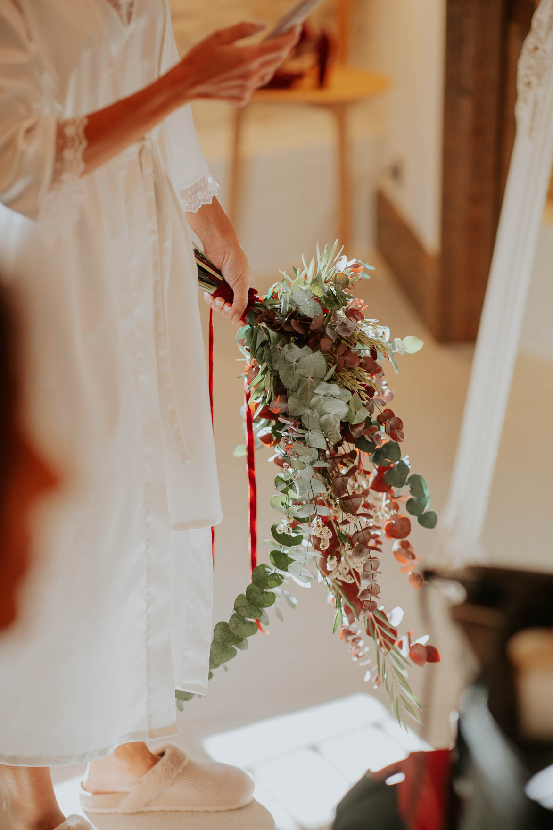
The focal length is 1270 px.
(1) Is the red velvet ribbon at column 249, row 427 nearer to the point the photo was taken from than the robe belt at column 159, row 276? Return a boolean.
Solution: False
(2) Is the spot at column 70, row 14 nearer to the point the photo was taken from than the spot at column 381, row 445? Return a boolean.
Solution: True
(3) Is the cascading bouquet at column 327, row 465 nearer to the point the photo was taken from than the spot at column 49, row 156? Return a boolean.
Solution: False
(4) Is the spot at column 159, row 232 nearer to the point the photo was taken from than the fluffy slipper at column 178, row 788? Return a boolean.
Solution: True
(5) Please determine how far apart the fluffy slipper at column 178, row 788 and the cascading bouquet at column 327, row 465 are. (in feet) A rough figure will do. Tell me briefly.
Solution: roughly 2 feet
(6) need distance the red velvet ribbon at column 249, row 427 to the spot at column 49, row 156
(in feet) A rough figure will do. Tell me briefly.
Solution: About 2 feet.
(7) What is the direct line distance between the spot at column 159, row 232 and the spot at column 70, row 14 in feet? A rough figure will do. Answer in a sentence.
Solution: It comes to 1 foot.
